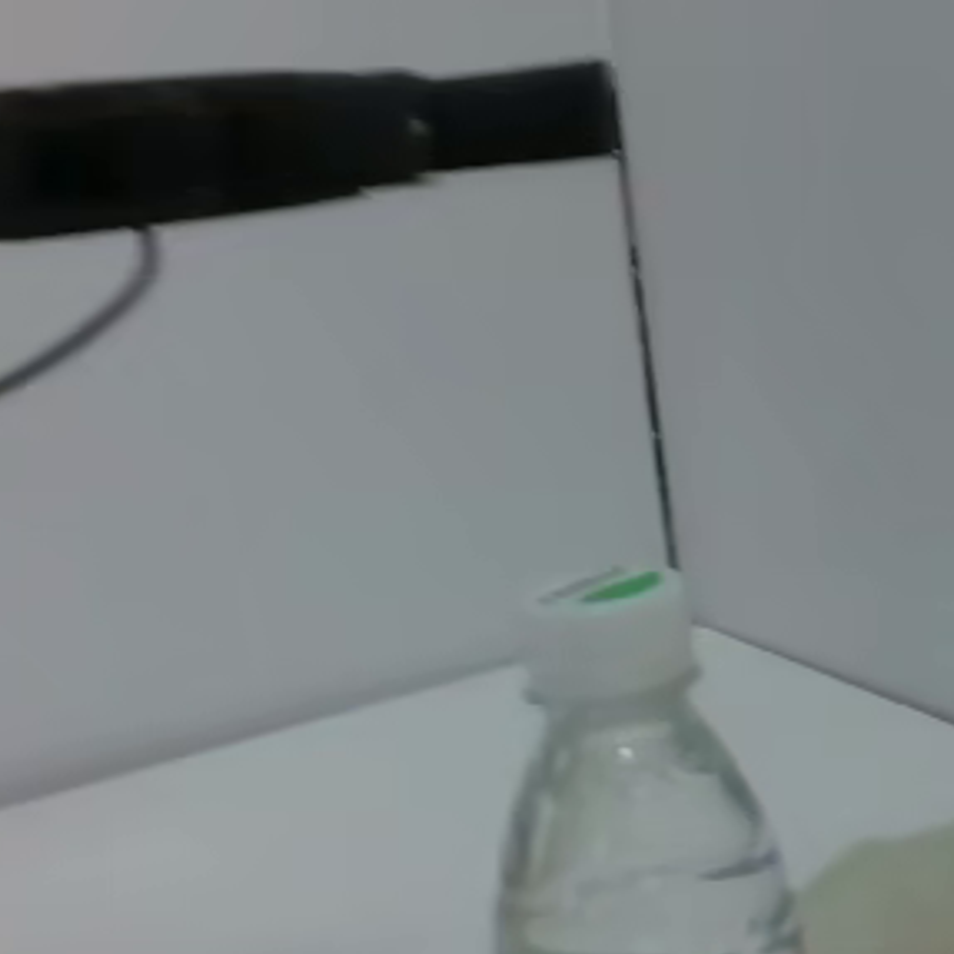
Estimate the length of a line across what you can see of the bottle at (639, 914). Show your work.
Physical size: about 5.4 cm
Edges: (497, 932), (788, 897)
Size in pixels = sqrt((788 - 497)^2 + (932 - 897)^2) = 293 px
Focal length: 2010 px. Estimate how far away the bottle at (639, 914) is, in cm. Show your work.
Depth = focal length * physical size / size in pixels = 2010 * 5.4 / 293 = 37.0 cm
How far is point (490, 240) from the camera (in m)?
0.91
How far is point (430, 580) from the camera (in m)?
0.91
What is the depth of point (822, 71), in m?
0.77
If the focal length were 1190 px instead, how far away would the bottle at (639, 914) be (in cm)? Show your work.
Depth = focal length * physical size / size in pixels = 1190 * 5.4 / 293 = 21.9 cm
